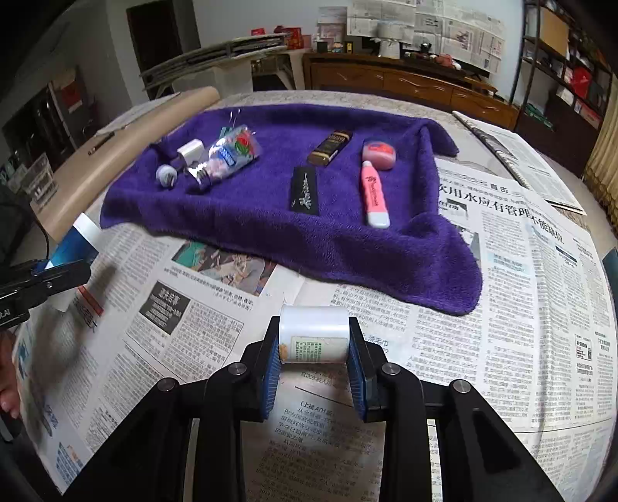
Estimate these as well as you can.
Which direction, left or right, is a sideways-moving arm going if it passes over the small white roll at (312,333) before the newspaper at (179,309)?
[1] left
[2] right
[1] left
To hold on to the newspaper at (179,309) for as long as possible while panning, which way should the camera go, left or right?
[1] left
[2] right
[1] left
